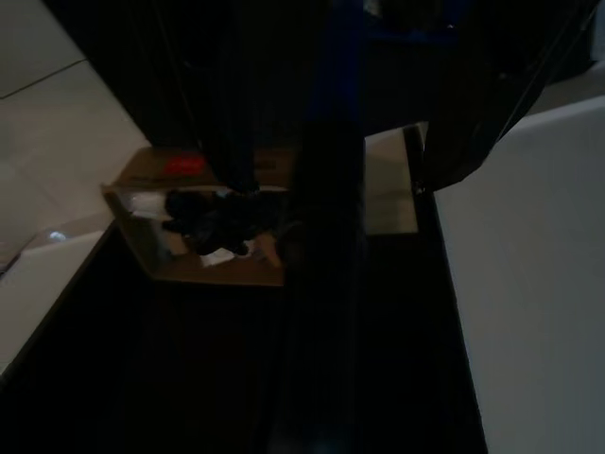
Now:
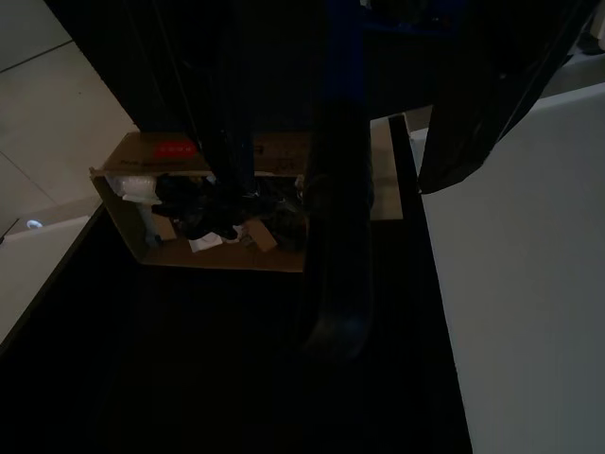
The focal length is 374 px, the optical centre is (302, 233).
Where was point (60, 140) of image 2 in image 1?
[74, 157]
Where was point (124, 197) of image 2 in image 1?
[134, 213]
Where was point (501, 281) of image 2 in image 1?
[529, 291]
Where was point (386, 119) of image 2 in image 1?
[400, 130]
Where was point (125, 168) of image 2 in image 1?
[135, 184]
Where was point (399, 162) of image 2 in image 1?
[414, 172]
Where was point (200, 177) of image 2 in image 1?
[211, 192]
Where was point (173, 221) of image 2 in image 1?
[184, 237]
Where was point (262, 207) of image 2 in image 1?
[274, 221]
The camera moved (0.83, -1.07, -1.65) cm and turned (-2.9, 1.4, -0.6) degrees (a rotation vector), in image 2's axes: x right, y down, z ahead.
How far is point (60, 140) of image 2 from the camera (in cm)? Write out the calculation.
Same point in image 1: (74, 157)
Lens distortion: small
With the camera's turn undone = (74, 157) rotated by (2.9, -1.4, 0.6) degrees = (59, 133)
Parallax in y = 133 − 140 = -7 px, too small to triangulate
Depth by eye ≈ 87.2 cm
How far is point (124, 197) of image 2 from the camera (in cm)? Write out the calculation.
Same point in image 1: (134, 213)
Lens distortion: small
With the camera's turn undone = (134, 213) rotated by (2.9, -1.4, 0.6) degrees = (122, 192)
Parallax in y = 192 − 197 = -5 px, too small to triangulate
Depth by eye ≈ 78.0 cm
